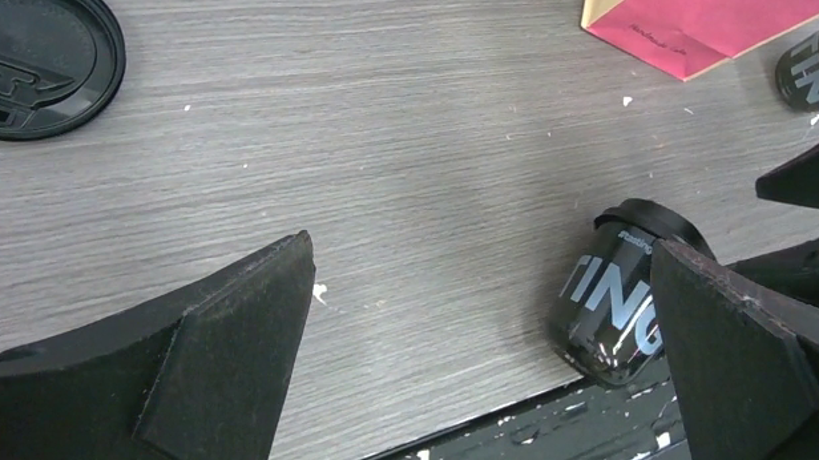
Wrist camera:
Lining my fingers up with the round black plastic lid at <27, 53> takes a sideways move of 23.6 cm to the left.
The forward distance from the fingertips along the approach axis to the round black plastic lid at <27, 53> is 15.7 cm.
